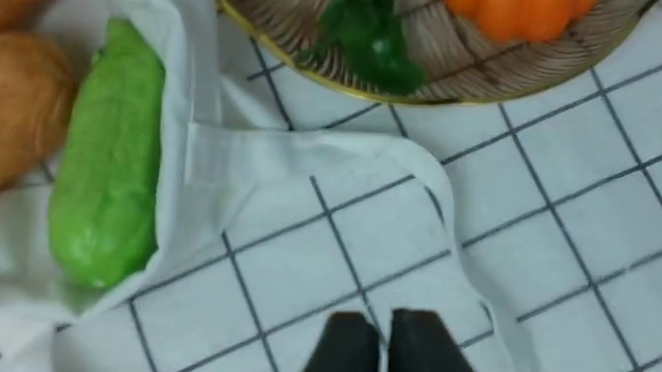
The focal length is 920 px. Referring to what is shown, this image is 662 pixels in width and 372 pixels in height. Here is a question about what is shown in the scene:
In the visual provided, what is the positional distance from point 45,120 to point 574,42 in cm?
24.1

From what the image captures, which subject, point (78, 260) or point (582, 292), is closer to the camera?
point (78, 260)

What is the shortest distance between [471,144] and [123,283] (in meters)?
0.170

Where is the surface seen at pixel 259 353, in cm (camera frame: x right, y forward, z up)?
(-3.1, 40.4, -7.3)

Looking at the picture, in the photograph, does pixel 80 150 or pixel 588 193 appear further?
pixel 588 193

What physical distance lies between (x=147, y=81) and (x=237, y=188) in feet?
0.194

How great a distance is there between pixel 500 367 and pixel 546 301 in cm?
3.6

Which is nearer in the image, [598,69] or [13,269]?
[13,269]

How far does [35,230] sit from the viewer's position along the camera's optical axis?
1.308ft

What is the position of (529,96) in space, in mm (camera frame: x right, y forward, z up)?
(88, 401, 40)

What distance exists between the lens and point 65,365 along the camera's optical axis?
401mm

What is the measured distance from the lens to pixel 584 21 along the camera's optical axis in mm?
430

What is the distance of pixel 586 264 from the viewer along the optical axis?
0.412 m

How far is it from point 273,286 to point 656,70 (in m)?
0.212

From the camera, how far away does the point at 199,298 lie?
41.3 cm

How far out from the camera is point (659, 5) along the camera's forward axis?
17.76 inches

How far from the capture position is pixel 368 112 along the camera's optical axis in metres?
0.433

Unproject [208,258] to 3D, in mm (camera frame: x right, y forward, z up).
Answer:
(-55, 419, -33)

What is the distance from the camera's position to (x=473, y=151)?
429 millimetres

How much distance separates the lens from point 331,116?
0.435 metres

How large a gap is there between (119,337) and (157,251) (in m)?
0.066
